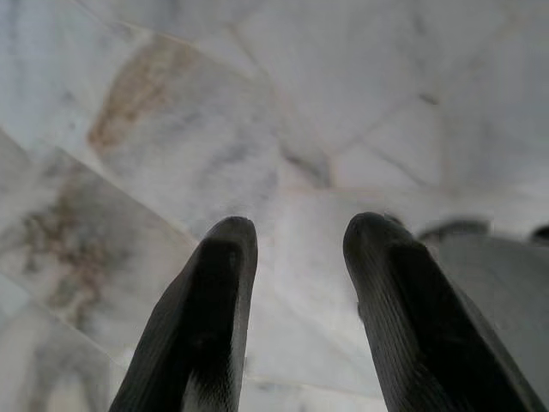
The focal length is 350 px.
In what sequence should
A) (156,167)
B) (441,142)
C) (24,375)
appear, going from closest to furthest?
(441,142)
(156,167)
(24,375)

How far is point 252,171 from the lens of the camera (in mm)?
681

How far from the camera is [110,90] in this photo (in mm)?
764

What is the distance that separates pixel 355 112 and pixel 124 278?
0.597m

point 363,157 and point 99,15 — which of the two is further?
point 99,15

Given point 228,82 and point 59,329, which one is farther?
point 59,329

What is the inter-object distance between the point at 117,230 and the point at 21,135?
0.339 m

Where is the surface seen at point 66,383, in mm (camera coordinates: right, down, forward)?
(-494, 416, 816)

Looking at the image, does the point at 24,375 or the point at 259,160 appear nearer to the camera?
the point at 259,160

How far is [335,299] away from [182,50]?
1.905ft

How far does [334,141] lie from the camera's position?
0.651 metres

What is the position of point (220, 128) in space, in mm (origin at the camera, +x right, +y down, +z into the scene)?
(-112, -153, 687)

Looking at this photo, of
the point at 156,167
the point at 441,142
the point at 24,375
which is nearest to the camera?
the point at 441,142

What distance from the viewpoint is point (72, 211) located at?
794 millimetres

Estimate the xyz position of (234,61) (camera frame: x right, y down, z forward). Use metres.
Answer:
(-0.082, -0.281, 0.675)

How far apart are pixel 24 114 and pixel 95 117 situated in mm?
196

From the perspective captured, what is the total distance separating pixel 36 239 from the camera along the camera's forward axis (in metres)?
0.813

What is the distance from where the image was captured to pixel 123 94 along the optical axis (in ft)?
2.462

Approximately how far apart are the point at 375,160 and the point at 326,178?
0.310ft

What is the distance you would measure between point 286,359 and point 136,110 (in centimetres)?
59.9

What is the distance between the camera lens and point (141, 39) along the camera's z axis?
73.9 cm

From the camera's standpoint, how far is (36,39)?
813 mm

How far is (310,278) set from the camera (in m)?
0.672
